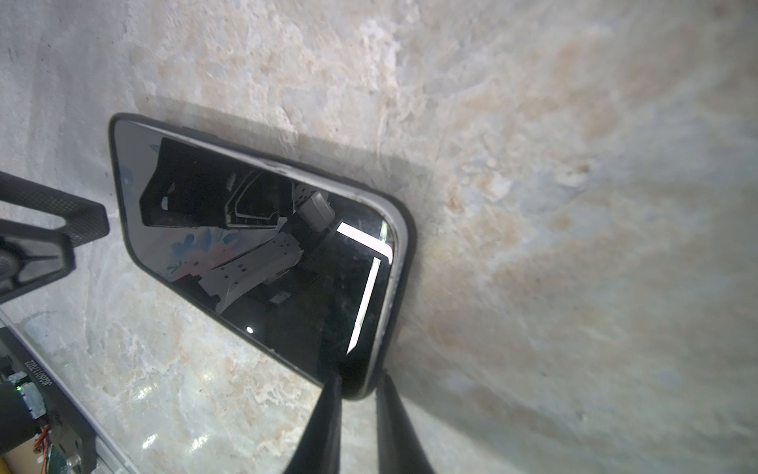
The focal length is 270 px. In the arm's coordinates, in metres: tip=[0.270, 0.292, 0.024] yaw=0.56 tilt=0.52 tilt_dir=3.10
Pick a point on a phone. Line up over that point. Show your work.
Phone: at (282, 247)
Where the gripper would land: (356, 389)
Gap right in the picture ≈ -0.028 m
Gap up in the picture ≈ 0.046 m
Picture right, in the arm's axes = (cos(yaw), sin(yaw)) = (cos(0.56), sin(0.56)) = (0.847, 0.531)
Picture up, in the arm's axes = (-sin(yaw), cos(yaw)) = (-0.531, 0.847)
Move = gap right × picture right + gap up × picture up = -0.028 × (0.847, 0.531) + 0.046 × (-0.531, 0.847) = (-0.048, 0.024) m
New position = tip + move = (0.270, 0.292) + (-0.048, 0.024) = (0.222, 0.316) m
Distance to move = √((-0.048)² + 0.024²) = 0.054 m
Lined up to begin with (within 0.02 m)? 0.054 ≥ 0.02, so no
